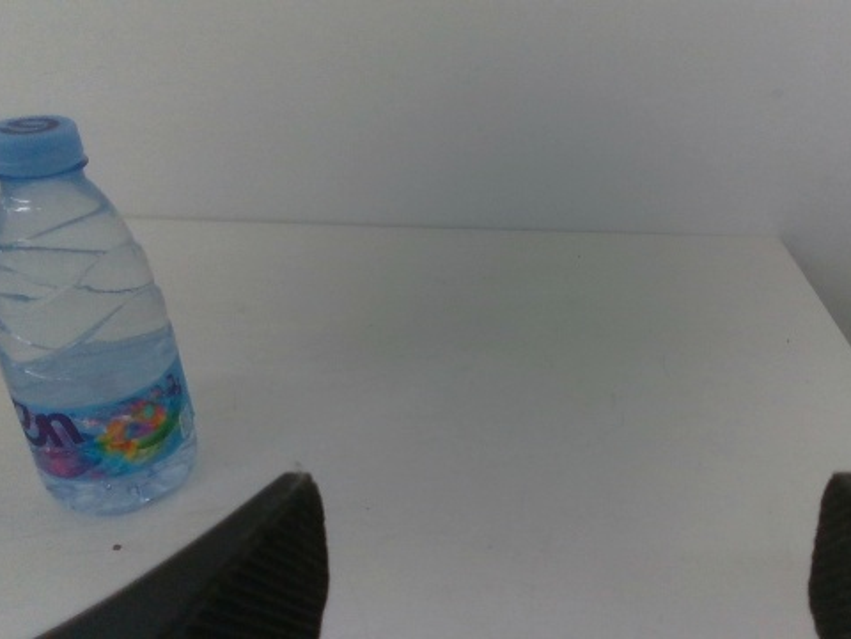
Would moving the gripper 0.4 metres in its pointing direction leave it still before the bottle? no
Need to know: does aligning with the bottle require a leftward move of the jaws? yes
